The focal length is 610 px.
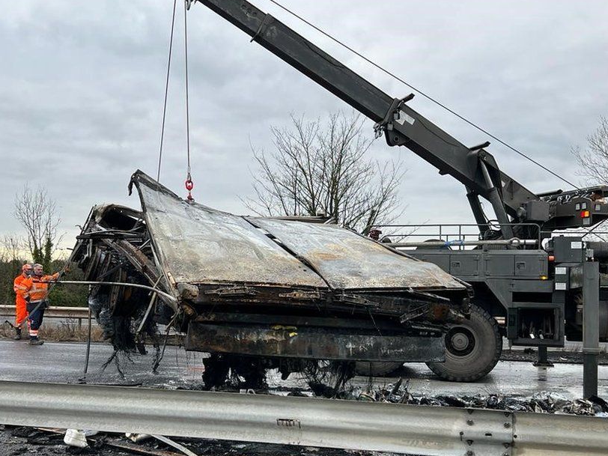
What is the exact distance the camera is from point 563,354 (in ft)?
40.6

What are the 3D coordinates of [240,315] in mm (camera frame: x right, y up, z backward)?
(-404, -558, -3867)

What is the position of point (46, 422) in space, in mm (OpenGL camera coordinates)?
(-1512, -1145, -3521)

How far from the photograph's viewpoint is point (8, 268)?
2385 centimetres

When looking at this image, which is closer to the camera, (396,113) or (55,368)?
(55,368)

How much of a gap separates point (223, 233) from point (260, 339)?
1355 mm

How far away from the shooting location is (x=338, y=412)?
334 centimetres

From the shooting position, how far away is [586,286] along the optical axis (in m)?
6.83

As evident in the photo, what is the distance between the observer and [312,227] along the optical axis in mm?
6321

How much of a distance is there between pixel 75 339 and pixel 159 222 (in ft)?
30.5

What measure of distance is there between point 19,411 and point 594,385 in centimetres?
547

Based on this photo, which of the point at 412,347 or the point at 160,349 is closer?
the point at 412,347

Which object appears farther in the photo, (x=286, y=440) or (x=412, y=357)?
(x=412, y=357)

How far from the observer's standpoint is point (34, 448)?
171 inches

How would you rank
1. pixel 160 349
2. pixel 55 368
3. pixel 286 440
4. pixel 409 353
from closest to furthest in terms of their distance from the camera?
pixel 286 440, pixel 409 353, pixel 160 349, pixel 55 368

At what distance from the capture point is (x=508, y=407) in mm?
5833

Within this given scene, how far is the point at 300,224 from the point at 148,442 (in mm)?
2818

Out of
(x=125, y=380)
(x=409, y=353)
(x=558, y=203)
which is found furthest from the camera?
(x=558, y=203)

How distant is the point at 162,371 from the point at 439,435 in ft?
19.3

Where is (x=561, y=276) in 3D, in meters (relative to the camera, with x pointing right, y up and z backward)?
(3.69, -0.70, -8.91)

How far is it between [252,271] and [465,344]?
547 cm

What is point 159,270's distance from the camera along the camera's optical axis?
12.9ft

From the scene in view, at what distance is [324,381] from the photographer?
4874mm
